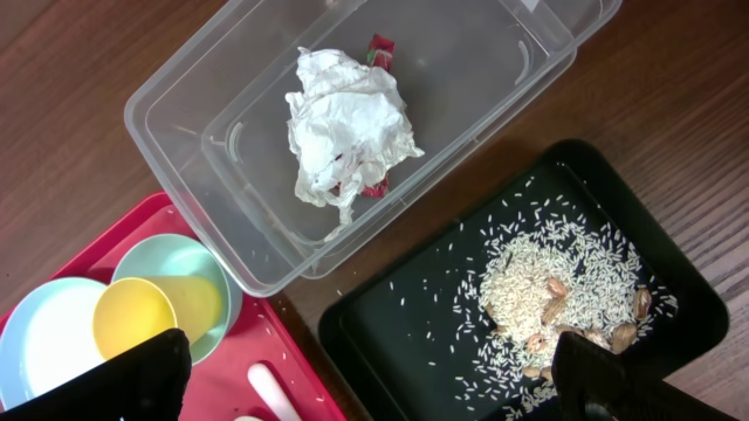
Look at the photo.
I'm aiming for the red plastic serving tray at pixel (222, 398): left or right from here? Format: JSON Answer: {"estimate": "left"}
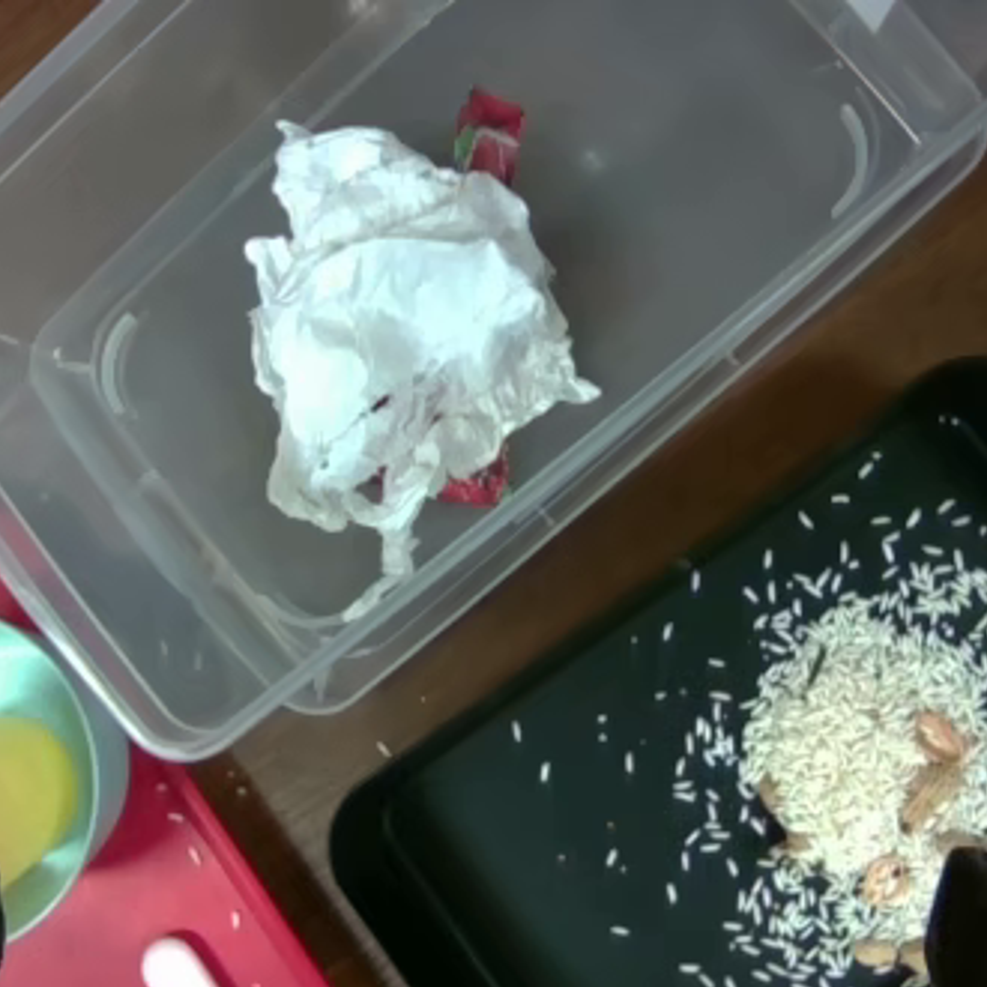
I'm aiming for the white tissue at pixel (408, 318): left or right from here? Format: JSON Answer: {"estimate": "left"}
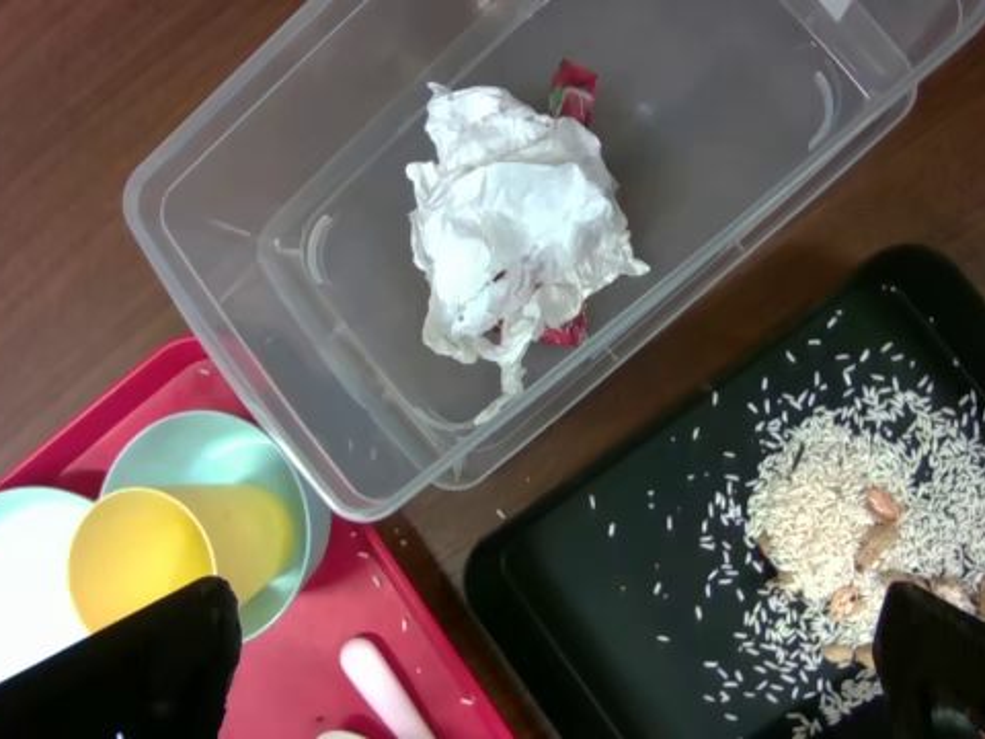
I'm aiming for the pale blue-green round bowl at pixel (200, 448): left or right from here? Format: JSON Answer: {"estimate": "left"}
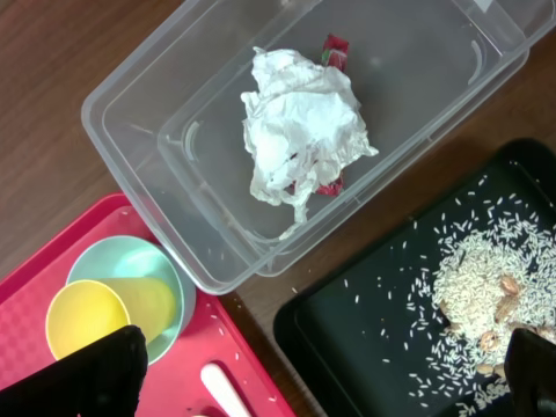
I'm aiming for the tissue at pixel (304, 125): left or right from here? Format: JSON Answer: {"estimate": "left"}
